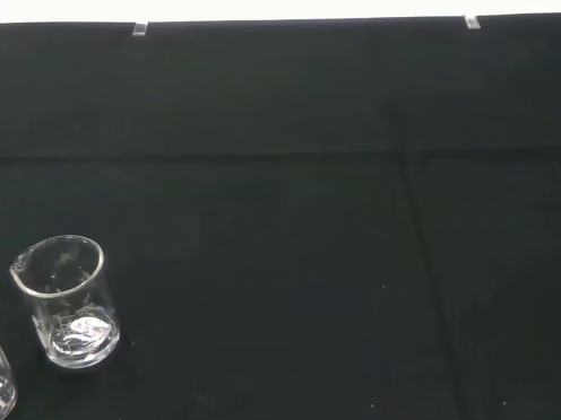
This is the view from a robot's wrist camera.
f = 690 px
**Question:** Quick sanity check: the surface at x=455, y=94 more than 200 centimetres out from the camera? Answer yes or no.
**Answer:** no

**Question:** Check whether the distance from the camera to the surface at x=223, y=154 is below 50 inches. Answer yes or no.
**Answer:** yes

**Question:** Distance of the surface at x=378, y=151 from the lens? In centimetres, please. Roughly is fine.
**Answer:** 83 centimetres

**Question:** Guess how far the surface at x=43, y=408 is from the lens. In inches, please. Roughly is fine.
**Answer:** 22 inches

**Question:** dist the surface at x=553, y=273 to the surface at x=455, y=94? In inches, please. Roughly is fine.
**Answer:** 13 inches

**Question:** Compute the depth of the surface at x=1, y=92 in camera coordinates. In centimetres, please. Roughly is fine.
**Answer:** 92 centimetres

